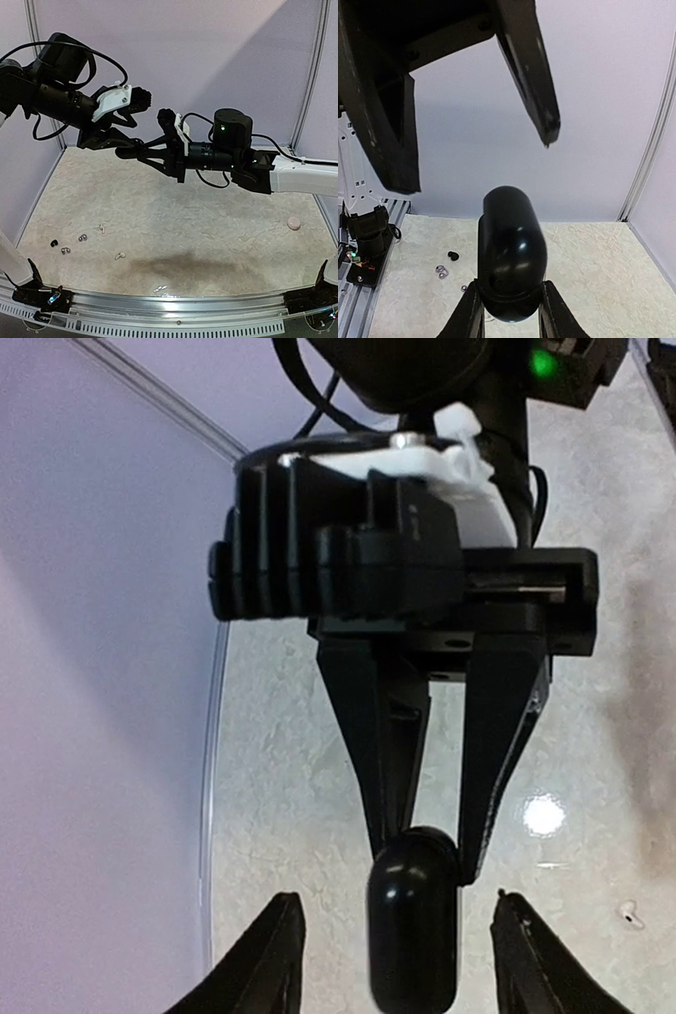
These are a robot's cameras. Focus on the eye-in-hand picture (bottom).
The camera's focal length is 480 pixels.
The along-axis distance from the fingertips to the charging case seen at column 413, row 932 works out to 1.7 centimetres.
